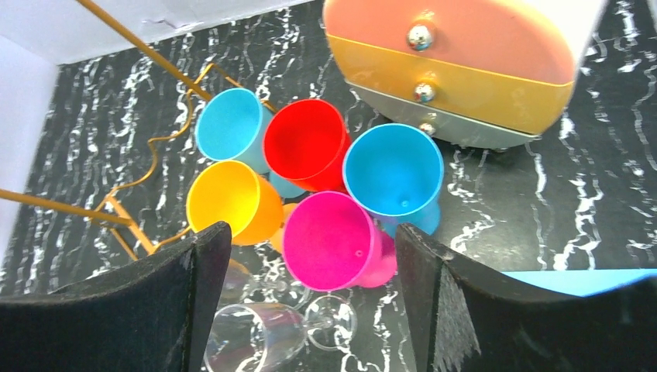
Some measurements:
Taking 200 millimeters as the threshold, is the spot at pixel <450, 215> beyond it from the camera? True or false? true
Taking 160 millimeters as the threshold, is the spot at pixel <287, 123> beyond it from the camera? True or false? true
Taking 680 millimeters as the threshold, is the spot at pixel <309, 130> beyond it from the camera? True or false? false
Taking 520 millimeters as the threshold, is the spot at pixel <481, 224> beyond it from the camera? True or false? false
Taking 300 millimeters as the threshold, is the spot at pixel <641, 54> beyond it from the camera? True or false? true
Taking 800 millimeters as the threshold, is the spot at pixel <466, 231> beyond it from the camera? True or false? false
